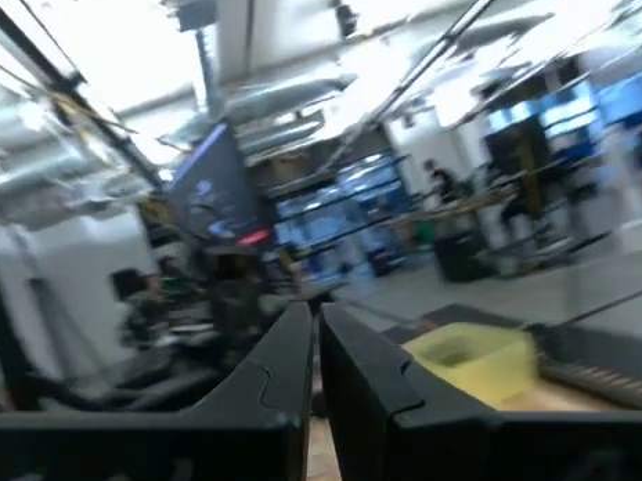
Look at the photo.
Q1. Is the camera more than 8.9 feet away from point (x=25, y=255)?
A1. Yes.

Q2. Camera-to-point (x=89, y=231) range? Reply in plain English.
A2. It's about 16.1 feet away.

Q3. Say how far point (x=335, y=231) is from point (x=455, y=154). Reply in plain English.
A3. Around 5.7 feet.

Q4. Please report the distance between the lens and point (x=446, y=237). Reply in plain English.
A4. Roughly 16.1 feet from the viewpoint.

